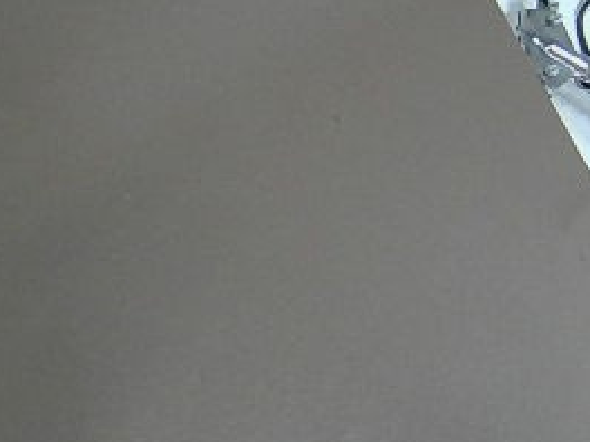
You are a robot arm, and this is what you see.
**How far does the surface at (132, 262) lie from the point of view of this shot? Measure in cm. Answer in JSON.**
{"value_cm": 25.9}

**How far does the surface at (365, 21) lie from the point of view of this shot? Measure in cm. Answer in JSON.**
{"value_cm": 35.4}

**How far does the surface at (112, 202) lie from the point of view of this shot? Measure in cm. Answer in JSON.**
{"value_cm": 26.1}

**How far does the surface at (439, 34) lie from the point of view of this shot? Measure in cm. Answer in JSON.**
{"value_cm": 37.9}

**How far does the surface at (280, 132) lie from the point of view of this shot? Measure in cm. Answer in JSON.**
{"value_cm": 31.0}

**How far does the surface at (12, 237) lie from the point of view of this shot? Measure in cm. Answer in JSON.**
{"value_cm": 23.7}

